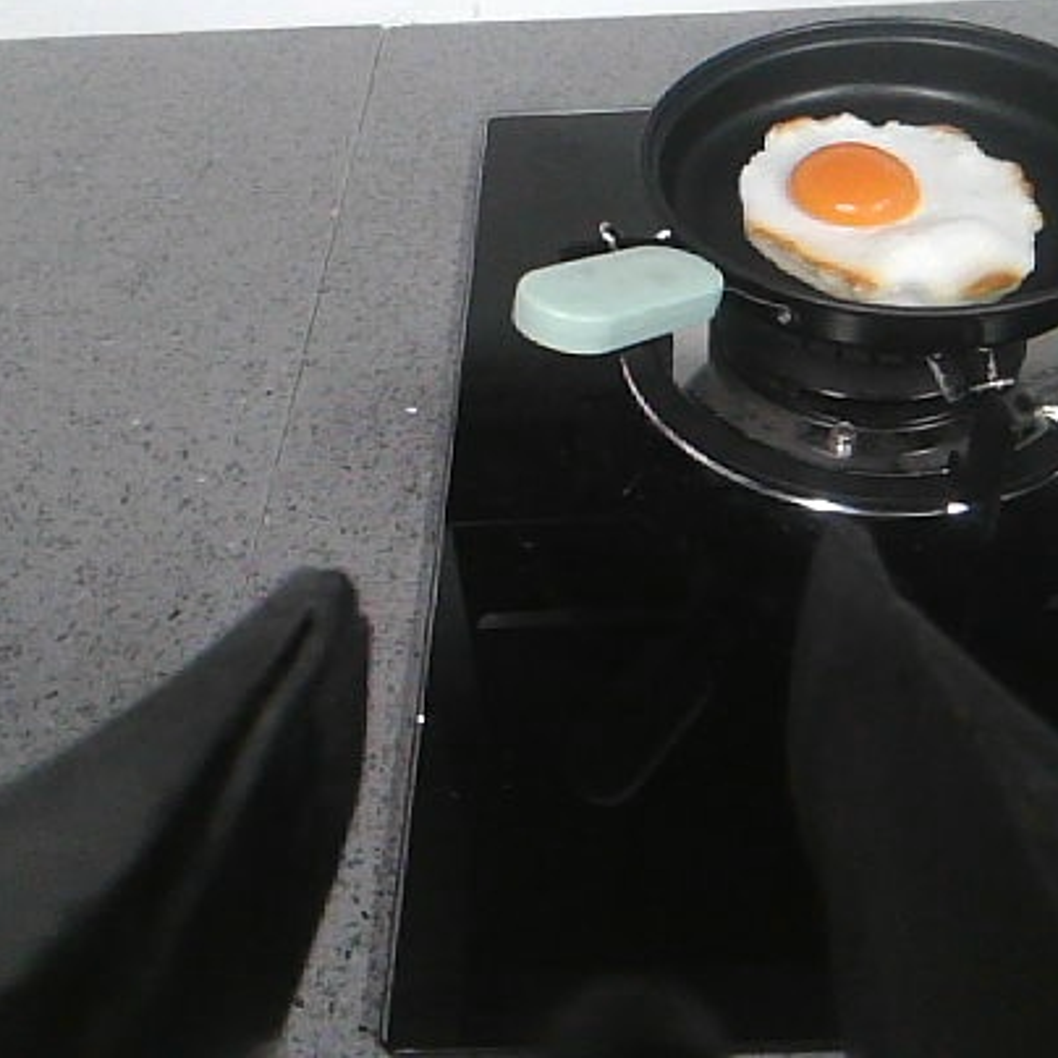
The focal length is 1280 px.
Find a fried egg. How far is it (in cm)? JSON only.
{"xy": [896, 213], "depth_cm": 39.7}
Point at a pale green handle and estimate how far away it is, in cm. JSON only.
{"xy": [598, 305], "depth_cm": 31.0}
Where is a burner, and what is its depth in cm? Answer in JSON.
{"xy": [902, 449], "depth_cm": 40.5}
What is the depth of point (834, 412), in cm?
41.2
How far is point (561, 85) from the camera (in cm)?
61.3
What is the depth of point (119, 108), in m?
0.611
